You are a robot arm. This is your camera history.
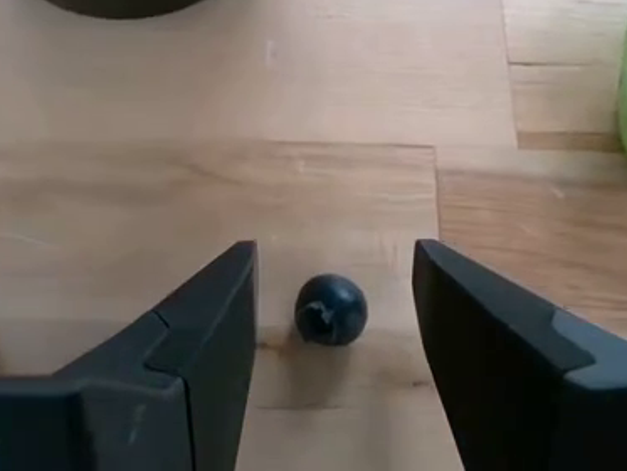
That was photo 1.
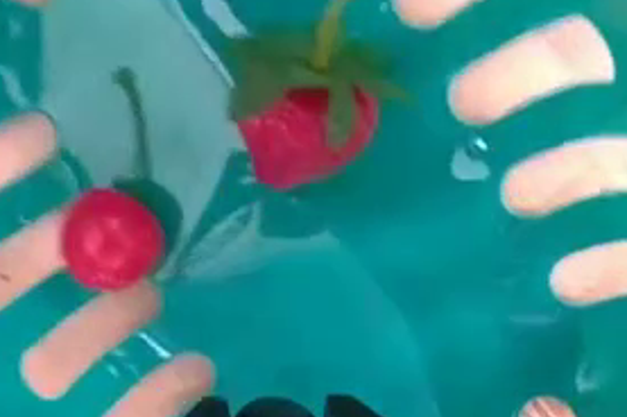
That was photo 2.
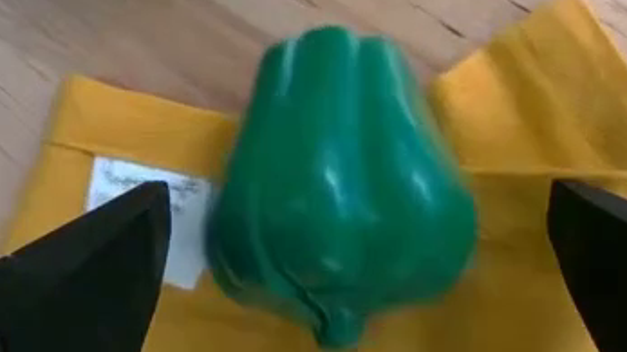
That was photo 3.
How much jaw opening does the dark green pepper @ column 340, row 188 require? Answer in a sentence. I'd say 4.8 centimeters.
